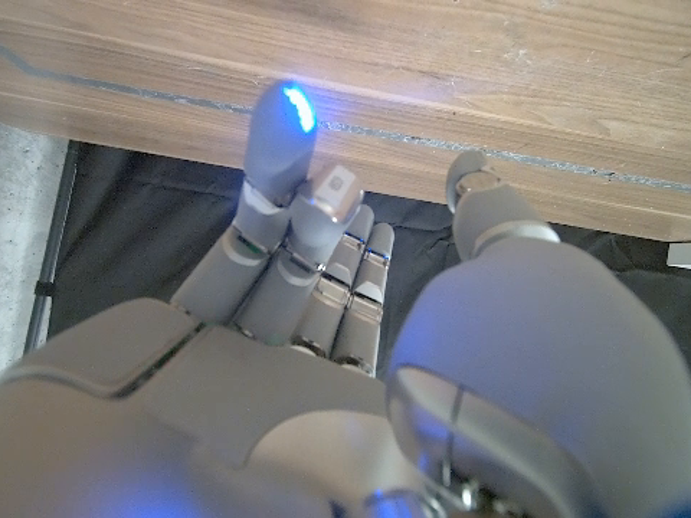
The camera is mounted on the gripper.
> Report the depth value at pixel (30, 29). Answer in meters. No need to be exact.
0.25 meters.
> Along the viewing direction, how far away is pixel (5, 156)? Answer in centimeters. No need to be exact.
53 centimeters.
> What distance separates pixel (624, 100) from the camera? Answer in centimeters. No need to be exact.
26 centimeters.
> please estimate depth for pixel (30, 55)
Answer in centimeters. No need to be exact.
29 centimeters.
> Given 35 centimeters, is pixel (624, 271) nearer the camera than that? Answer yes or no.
No.
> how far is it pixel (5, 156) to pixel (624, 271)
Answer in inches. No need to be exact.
49 inches.
